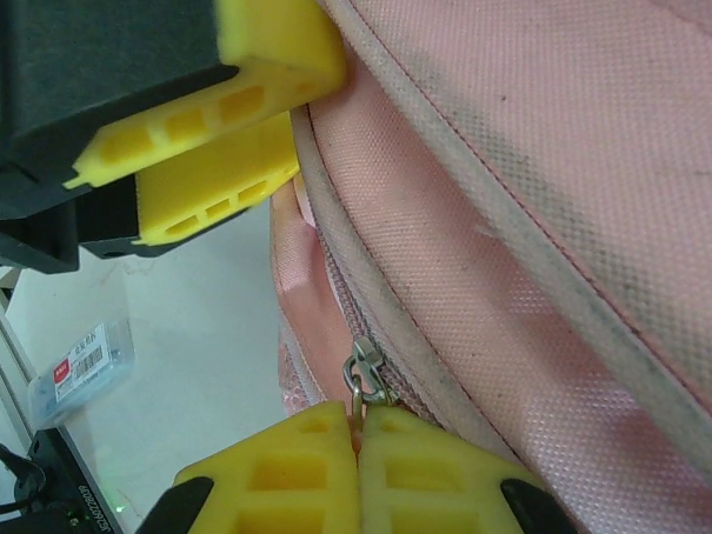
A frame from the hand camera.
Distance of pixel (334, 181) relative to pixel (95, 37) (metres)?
about 0.050 metres
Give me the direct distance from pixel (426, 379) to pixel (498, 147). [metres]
about 0.041 metres
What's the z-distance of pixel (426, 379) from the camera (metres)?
about 0.082 metres
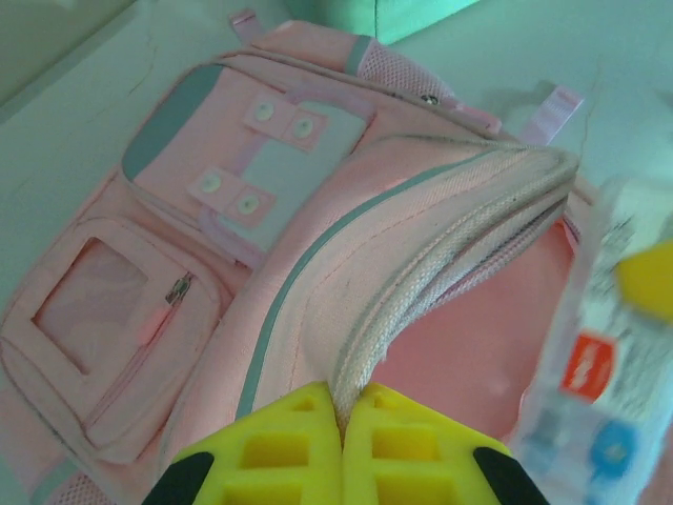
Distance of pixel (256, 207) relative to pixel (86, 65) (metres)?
about 0.329 metres
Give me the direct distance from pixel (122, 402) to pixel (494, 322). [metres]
about 0.208 metres
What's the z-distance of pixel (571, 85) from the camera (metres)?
about 0.371 metres
